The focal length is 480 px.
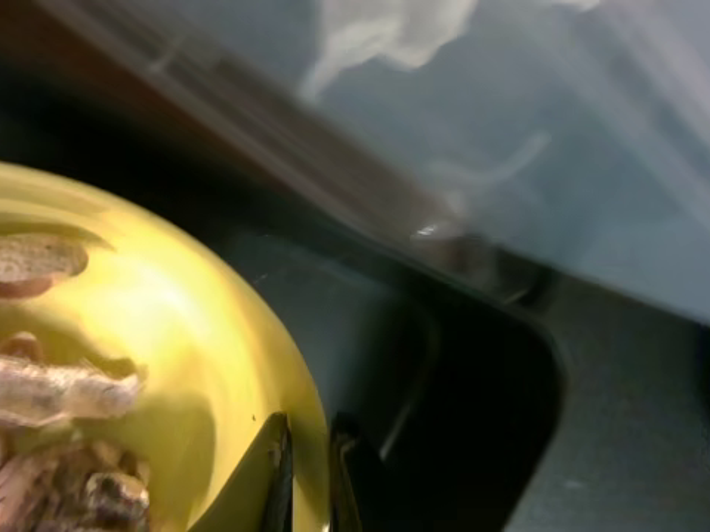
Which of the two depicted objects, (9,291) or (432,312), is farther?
(432,312)

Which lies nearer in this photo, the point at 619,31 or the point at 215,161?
the point at 215,161

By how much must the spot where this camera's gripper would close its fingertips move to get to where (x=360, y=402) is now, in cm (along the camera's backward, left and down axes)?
(-5.0, -1.0, 0.7)

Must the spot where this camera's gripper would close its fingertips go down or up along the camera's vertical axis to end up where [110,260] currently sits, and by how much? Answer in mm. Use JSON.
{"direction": "up", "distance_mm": 35}

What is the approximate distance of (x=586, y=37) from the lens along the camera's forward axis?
0.15 m

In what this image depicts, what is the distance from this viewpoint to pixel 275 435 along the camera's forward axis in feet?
0.26

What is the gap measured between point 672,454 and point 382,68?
20.7cm

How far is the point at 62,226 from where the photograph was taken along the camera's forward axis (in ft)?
0.29

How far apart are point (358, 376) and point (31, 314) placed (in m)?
0.09

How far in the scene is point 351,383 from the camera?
14.2cm

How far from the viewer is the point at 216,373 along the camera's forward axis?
4.13 inches

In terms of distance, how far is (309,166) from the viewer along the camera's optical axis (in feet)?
0.40

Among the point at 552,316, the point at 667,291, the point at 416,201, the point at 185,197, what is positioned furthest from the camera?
the point at 667,291

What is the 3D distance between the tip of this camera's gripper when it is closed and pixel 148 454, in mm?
39

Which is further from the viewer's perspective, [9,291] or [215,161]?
[215,161]

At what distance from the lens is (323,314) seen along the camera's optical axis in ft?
0.44

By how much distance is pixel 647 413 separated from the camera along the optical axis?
8.02 inches

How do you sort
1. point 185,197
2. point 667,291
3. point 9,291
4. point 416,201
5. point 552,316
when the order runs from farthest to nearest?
point 667,291 → point 552,316 → point 416,201 → point 185,197 → point 9,291

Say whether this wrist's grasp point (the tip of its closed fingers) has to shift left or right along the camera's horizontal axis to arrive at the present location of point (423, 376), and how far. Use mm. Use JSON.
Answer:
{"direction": "right", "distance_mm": 30}

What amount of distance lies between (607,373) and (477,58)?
127mm

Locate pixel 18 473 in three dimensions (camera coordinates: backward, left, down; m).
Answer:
(-0.092, 0.069, 0.042)

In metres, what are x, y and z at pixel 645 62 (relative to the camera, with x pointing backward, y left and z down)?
(-0.159, -0.092, -0.065)

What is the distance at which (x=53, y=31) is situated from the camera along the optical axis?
95 mm

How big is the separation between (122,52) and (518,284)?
0.13 meters

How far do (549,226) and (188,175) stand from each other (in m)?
0.11

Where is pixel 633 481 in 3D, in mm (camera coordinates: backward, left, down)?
(-210, -117, 91)

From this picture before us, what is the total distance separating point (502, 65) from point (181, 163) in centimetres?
9.3
